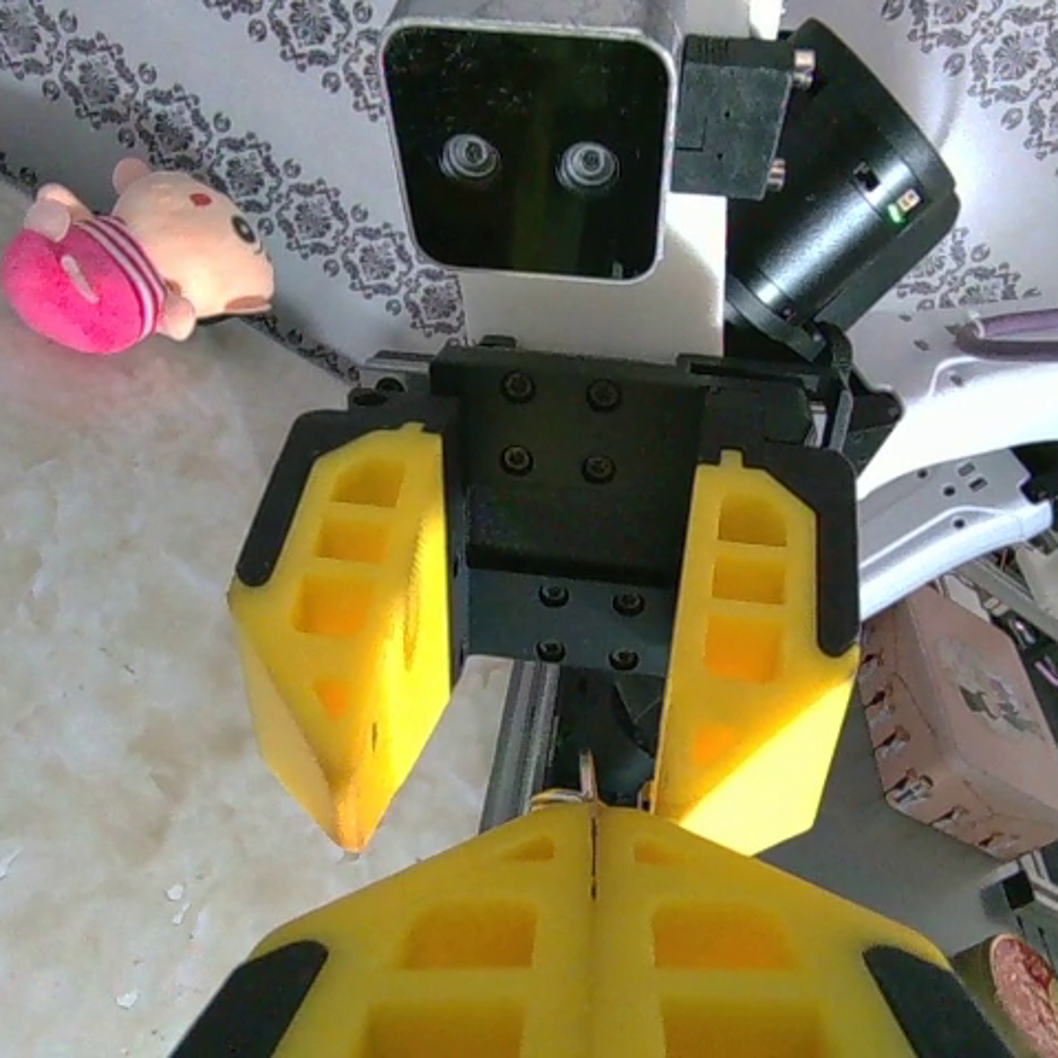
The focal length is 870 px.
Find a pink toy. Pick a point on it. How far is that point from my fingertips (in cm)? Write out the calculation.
Where the fingertips would meet: at (594, 852), depth ≈ 9.4 cm
Pink toy: at (177, 258), depth ≈ 57.9 cm
Forward = object depth - fingertip depth = 57.9 - 9.4 = 48.5 cm
Right of the fingertips ≈ -27.6 cm
Down from the fingertips ≈ -22.1 cm
Straight-line distance = sqrt(forward^2 + right^2 + down^2) = sqrt(48.5^2 + (-27.6)^2 + (-22.1)^2) = 60.0 cm
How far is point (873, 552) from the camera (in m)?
0.473
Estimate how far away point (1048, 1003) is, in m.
0.664
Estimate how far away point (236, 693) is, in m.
0.481
